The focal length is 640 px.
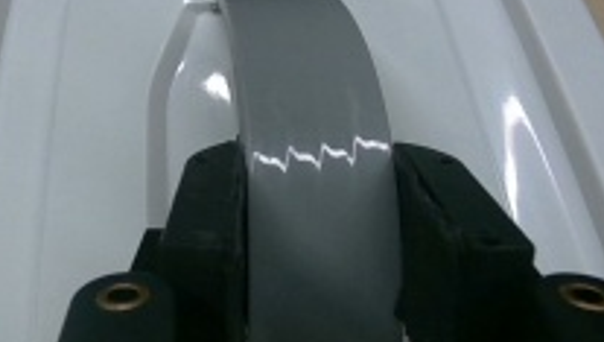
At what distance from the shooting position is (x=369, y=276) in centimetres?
11.2

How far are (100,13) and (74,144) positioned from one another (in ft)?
0.257

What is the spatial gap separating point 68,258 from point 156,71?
98mm

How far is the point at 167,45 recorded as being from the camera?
0.309m

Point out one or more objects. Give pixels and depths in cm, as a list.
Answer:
- single grey handle (310, 185): 11.1 cm
- white lid (10, 185): 27.3 cm

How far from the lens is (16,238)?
26.1cm

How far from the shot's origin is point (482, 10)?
320mm

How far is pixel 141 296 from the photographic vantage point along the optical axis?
0.074m

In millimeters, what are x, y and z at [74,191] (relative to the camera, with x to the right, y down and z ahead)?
(-100, 9, 272)

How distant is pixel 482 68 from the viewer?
303 millimetres

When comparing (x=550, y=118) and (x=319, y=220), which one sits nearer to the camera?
(x=319, y=220)

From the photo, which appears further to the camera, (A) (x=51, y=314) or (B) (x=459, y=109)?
(B) (x=459, y=109)

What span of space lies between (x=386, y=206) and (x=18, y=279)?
0.639ft

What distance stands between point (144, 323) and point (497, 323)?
0.045 metres

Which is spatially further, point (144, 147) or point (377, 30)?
point (377, 30)

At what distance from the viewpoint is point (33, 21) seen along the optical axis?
317 millimetres

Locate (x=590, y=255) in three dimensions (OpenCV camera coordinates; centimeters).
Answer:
(11.4, 3.3, 25.9)

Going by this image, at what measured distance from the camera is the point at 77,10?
32.0cm
